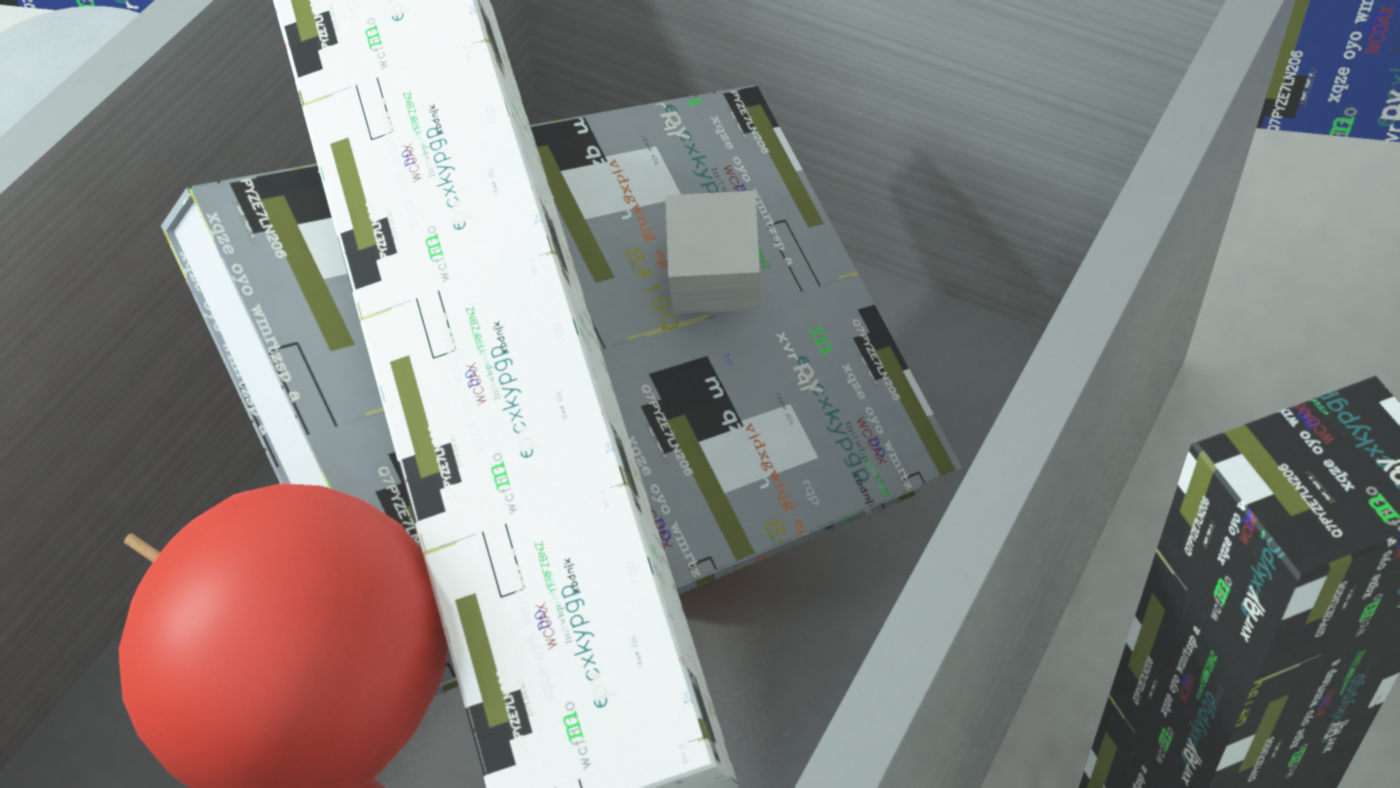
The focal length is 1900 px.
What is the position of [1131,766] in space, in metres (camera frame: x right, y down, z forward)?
(0.102, 0.088, 0.449)

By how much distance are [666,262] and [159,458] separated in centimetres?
16.2

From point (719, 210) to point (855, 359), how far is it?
0.07 m

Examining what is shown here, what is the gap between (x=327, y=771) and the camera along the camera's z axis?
36.9 centimetres

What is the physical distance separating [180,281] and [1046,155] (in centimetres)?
26.4

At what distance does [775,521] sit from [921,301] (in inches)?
7.23

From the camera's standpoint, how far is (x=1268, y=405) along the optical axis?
631 mm

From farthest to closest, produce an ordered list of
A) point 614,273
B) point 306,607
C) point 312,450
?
point 614,273
point 312,450
point 306,607

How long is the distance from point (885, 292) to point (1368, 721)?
10.60 inches

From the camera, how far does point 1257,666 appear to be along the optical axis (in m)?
0.38

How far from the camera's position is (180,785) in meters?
0.53

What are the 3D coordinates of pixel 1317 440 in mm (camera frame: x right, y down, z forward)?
(122, 9, 376)

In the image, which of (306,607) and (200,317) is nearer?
(306,607)

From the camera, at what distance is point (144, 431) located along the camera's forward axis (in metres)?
0.54

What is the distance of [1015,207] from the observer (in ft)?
2.02

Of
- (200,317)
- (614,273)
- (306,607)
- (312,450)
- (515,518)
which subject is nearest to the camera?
(306,607)

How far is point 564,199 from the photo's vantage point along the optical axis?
0.50m

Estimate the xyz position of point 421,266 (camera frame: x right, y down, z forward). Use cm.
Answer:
(-5.9, -2.7, 40.5)

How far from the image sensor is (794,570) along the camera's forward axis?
583mm

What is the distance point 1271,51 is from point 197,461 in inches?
13.07

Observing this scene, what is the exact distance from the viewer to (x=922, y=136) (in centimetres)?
61.2

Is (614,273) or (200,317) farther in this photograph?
(200,317)

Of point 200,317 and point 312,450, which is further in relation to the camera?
point 200,317
